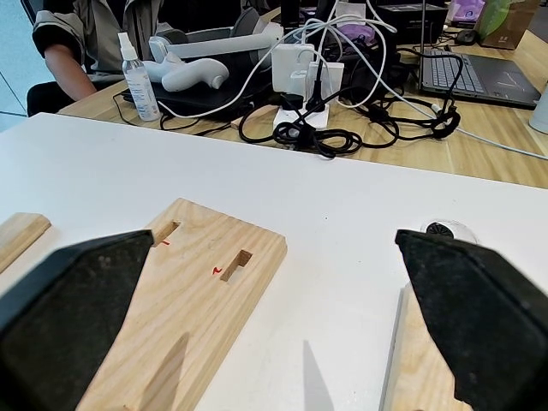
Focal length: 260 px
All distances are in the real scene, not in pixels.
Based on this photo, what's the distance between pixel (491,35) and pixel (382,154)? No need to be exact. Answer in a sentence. The Euclidean distance from pixel (491,35) to pixel (382,154) measures 86 cm.
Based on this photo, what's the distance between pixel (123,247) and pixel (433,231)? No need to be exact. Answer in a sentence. The Euclidean distance from pixel (123,247) to pixel (433,231) measures 30 cm.
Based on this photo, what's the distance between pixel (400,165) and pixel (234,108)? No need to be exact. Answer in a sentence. The Euclidean distance from pixel (400,165) to pixel (234,108) measures 31 cm.
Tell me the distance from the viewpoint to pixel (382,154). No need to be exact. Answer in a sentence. The distance from the camera to pixel (382,154) is 41 cm.
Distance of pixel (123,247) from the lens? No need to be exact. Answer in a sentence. The depth at pixel (123,247) is 8 cm.
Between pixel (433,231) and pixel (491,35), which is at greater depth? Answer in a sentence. Depth comparison of pixel (433,231) and pixel (491,35): the farther is pixel (491,35).
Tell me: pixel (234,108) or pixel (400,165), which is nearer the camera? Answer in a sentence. Of the two, pixel (234,108) and pixel (400,165), the one nearest the camera is pixel (400,165).
